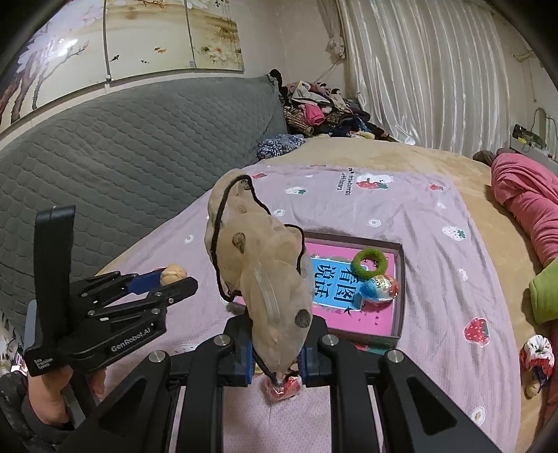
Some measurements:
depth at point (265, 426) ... 20.5 cm
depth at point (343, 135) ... 156.2 cm
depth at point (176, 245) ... 56.9 cm
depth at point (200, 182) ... 90.5 cm
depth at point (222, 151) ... 100.9 cm
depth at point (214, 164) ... 97.0 cm
